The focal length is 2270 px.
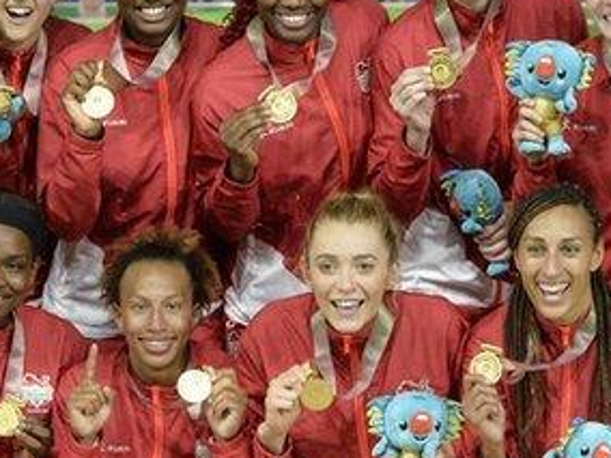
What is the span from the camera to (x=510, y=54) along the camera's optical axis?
215 inches

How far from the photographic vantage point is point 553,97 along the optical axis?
537 centimetres

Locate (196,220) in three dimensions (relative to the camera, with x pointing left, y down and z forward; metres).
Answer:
(0.28, -0.02, 5.80)

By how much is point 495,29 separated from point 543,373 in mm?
962

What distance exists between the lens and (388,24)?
19.3ft

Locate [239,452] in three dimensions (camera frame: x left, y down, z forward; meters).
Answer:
(0.15, 0.52, 5.21)

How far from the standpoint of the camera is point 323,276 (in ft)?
17.4

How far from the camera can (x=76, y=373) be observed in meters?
5.45

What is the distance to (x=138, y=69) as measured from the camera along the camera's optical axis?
5734mm

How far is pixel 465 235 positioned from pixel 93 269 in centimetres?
96

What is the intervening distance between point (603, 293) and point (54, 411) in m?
1.33

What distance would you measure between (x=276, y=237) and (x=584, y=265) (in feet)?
2.95

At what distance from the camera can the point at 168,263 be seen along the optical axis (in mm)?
5412

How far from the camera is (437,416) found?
5090mm

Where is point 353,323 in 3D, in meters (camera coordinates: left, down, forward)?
(-0.11, 0.22, 5.31)

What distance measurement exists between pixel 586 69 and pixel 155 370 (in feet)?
4.11

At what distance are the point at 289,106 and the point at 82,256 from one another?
0.78 meters

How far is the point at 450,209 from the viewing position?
5.74m
